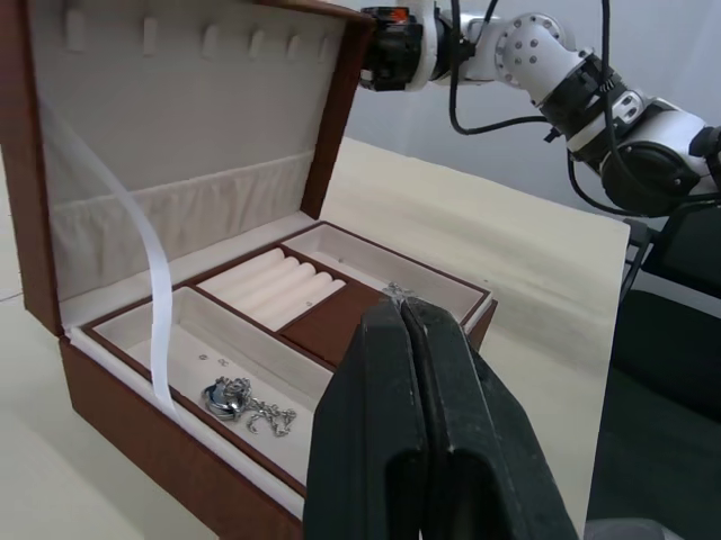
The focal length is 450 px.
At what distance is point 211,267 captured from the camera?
1.000 ft

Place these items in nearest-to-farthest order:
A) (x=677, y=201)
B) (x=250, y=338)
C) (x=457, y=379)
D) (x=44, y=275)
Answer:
(x=457, y=379) < (x=44, y=275) < (x=250, y=338) < (x=677, y=201)

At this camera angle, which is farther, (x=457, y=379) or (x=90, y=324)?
(x=90, y=324)

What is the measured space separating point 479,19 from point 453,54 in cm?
3.7

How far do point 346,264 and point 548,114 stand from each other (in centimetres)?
21.4

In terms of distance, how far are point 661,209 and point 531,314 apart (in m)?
0.14

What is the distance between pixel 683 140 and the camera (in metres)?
0.31

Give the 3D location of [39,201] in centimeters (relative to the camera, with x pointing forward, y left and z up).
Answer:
(18.7, 13.7, 2.9)

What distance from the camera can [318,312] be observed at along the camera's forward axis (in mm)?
274

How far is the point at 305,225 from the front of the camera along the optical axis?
383mm

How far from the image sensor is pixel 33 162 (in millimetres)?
177

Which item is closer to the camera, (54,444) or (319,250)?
(54,444)

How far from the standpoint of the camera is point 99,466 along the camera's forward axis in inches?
8.84

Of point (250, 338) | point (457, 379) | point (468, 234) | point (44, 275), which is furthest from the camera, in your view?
point (468, 234)

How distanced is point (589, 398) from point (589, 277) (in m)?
0.21

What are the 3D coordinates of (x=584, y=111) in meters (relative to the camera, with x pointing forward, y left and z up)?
(0.352, -0.179, 0.126)

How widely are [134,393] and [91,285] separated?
75 millimetres

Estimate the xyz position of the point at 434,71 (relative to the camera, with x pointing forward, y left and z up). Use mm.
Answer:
(367, -61, 165)

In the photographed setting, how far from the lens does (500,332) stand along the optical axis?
1.246 feet

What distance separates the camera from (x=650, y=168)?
12.60 inches

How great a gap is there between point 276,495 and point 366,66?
30.7cm

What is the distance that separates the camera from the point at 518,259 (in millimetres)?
511

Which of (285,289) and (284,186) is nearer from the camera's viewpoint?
(285,289)
